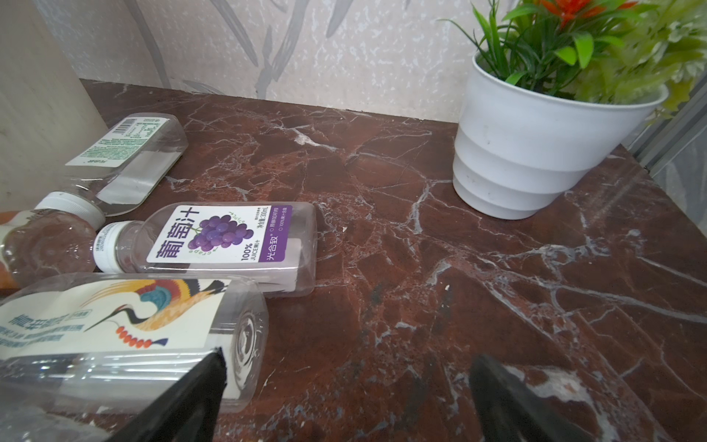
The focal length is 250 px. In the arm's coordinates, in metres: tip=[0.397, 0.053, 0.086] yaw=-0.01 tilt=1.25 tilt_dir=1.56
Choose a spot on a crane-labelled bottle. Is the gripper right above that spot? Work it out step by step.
Crane-labelled bottle: pixel (114, 321)
Spot straight below the gripper: (341, 410)
Error right in the image ≈ -0.110 m
Error up in the image ≈ 0.023 m
Image right, in the arm's axes = (cos(yaw), sin(yaw)) = (cos(-0.01), sin(-0.01)) = (1.000, -0.010)
Image up, in the arm's axes = (-sin(yaw), cos(yaw)) = (0.010, 1.000)
Move = error right × image right + error up × image up = -0.110 × (1.000, -0.010) + 0.023 × (0.010, 1.000) = (-0.110, 0.024) m
Target = tip + move = (0.397, 0.053) + (-0.110, 0.024) = (0.287, 0.077) m
Distance to move = √((-0.110)² + 0.024²) = 0.113 m
Lined up (within 0.02 m)? 0.113 ≥ 0.02, so no
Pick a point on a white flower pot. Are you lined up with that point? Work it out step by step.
White flower pot: pixel (536, 153)
Spot straight below the gripper: (341, 410)
Error right in the image ≈ 0.145 m
Error up in the image ≈ 0.133 m
Image right, in the arm's axes = (cos(yaw), sin(yaw)) = (cos(-0.01), sin(-0.01)) = (1.000, -0.010)
Image up, in the arm's axes = (-sin(yaw), cos(yaw)) = (0.010, 1.000)
Move = error right × image right + error up × image up = 0.145 × (1.000, -0.010) + 0.133 × (0.010, 1.000) = (0.146, 0.132) m
Target = tip + move = (0.397, 0.053) + (0.146, 0.132) = (0.543, 0.185) m
Distance to move = √(0.146² + 0.132²) = 0.197 m
Lined up (within 0.02 m)? 0.197 ≥ 0.02, so no
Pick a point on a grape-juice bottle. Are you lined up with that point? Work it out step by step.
Grape-juice bottle: pixel (229, 237)
Spot straight below the gripper: (341, 410)
Error right in the image ≈ -0.083 m
Error up in the image ≈ 0.092 m
Image right, in the arm's axes = (cos(yaw), sin(yaw)) = (cos(-0.01), sin(-0.01)) = (1.000, -0.010)
Image up, in the arm's axes = (-sin(yaw), cos(yaw)) = (0.010, 1.000)
Move = error right × image right + error up × image up = -0.083 × (1.000, -0.010) + 0.092 × (0.010, 1.000) = (-0.082, 0.093) m
Target = tip + move = (0.397, 0.053) + (-0.082, 0.093) = (0.315, 0.146) m
Distance to move = √((-0.082)² + 0.093²) = 0.124 m
Lined up (within 0.02 m)? 0.124 ≥ 0.02, so no
